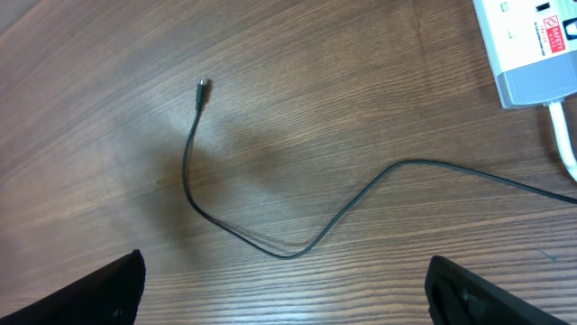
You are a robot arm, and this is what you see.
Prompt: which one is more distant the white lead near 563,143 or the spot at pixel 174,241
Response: spot at pixel 174,241

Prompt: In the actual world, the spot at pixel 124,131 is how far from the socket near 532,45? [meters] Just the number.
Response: 0.49

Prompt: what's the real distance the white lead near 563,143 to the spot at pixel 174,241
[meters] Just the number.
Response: 0.44

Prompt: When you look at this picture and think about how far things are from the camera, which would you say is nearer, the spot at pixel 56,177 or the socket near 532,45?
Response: socket near 532,45

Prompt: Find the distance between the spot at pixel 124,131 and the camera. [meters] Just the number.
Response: 0.44

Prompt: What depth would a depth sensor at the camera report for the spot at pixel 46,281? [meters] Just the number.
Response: 0.54

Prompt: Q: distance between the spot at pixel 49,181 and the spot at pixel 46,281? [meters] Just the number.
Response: 0.19

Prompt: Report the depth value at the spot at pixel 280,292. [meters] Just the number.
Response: 0.35

